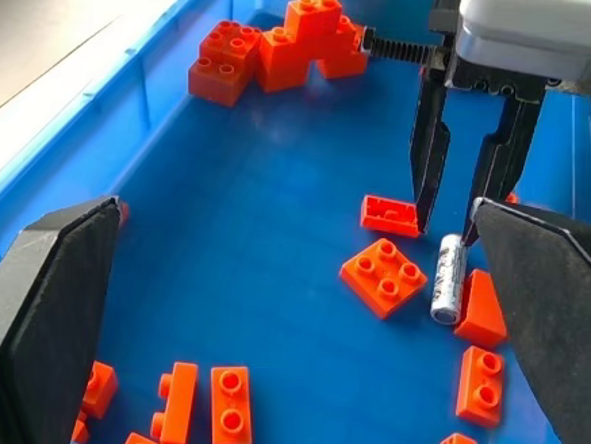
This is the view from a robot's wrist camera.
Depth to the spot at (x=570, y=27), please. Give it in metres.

~0.139 m

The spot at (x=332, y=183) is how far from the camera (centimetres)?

~29.3 cm

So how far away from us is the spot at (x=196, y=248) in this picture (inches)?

~10.1 in

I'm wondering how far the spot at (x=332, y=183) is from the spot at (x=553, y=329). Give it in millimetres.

~216 mm

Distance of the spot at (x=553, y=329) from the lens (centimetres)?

~8.1 cm

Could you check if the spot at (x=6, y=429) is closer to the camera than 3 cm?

nope

